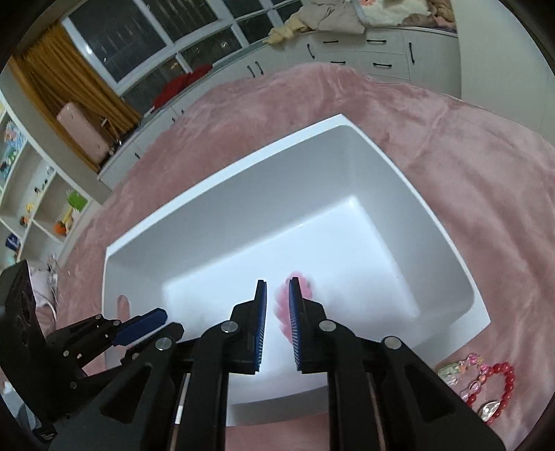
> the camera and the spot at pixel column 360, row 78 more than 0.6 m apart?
No
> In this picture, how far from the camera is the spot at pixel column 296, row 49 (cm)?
123.3
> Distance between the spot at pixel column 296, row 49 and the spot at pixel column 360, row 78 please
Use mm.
1370
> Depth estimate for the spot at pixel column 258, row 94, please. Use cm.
38.3
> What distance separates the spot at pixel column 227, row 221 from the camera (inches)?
8.1
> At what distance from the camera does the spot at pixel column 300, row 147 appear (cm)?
16.0
